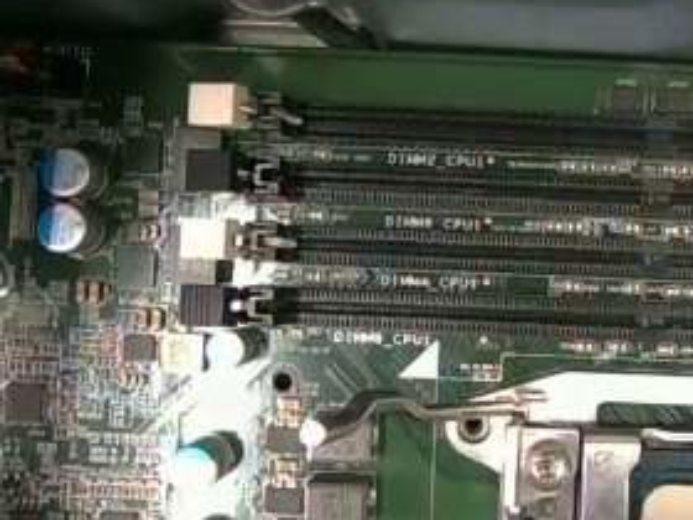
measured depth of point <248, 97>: 15.7 centimetres
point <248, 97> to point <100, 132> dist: 3.3 centimetres
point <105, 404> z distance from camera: 17.6 centimetres
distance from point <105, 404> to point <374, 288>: 5.0 centimetres
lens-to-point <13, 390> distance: 17.8 centimetres
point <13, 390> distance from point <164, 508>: 3.3 centimetres
